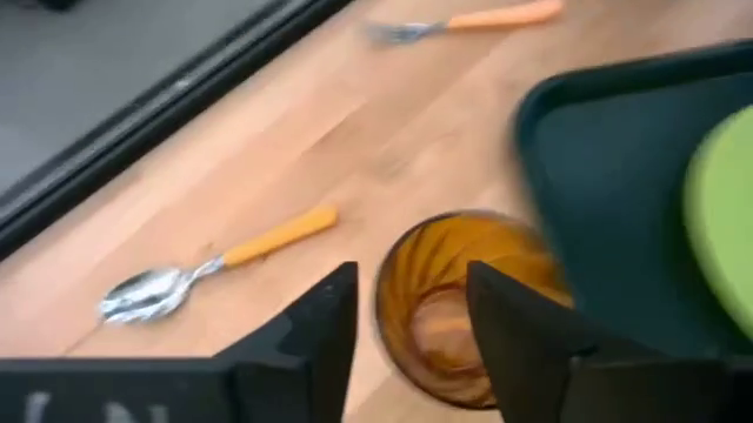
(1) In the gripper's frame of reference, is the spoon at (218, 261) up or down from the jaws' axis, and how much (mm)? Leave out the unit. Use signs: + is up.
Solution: -91
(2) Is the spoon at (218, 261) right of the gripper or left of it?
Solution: left
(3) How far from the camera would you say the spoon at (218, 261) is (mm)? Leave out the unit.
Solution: 321
